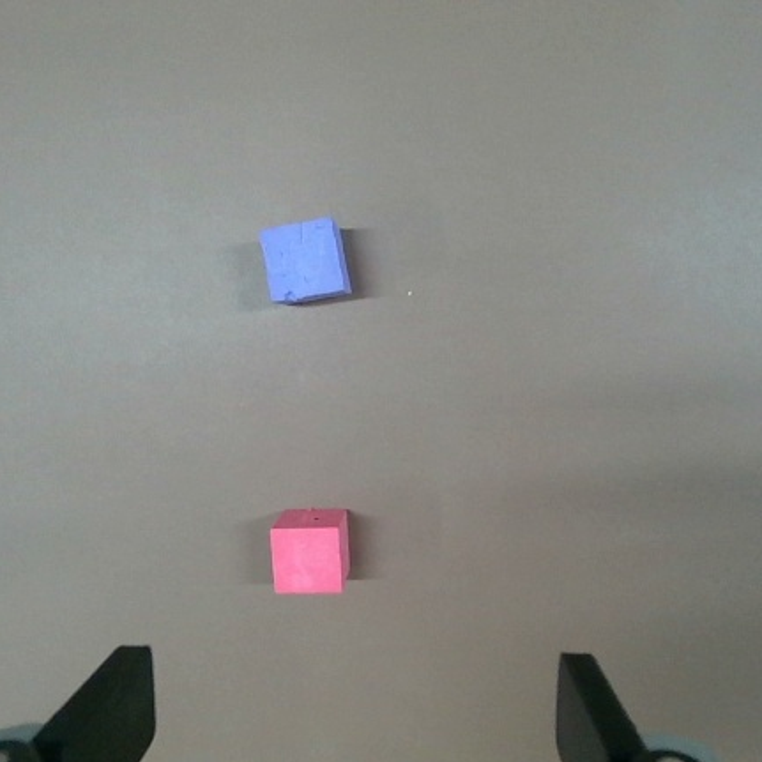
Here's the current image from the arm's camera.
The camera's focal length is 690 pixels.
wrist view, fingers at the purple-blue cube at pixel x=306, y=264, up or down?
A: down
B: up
B
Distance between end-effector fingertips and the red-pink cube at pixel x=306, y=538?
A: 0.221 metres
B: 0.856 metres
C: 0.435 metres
C
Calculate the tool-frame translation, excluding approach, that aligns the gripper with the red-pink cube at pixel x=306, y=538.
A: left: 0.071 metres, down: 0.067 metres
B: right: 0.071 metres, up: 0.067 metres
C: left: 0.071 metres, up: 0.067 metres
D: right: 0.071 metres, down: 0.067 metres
A
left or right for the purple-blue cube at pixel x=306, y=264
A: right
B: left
B
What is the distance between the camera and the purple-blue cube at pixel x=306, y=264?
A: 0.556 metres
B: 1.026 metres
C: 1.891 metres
A
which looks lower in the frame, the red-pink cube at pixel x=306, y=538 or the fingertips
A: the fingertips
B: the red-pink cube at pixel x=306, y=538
A
